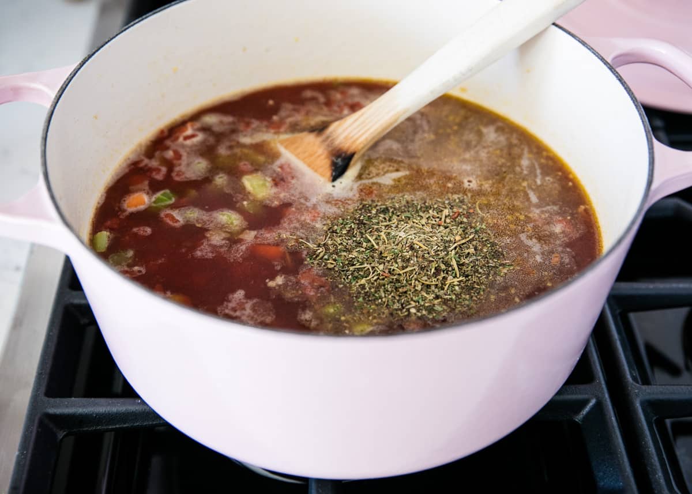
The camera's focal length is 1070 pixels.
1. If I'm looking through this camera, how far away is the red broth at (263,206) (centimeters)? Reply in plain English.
The estimated depth of the red broth at (263,206) from the camera is 50.3 cm.
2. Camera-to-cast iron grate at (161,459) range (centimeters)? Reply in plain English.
Seen from the camera, the cast iron grate at (161,459) lies at a depth of 44.7 cm.
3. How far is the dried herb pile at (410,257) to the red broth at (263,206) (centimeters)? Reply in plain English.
The straight-line distance between the dried herb pile at (410,257) and the red broth at (263,206) is 8.4 cm.
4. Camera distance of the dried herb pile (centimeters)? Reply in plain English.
The distance between the lens and the dried herb pile is 45.6 cm.
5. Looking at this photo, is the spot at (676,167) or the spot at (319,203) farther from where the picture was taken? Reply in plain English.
Between the spot at (676,167) and the spot at (319,203), the object deeper in the scene is the spot at (319,203).
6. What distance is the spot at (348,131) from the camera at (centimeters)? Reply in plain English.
In this image, the depth of the spot at (348,131) is roughly 51.5 cm.
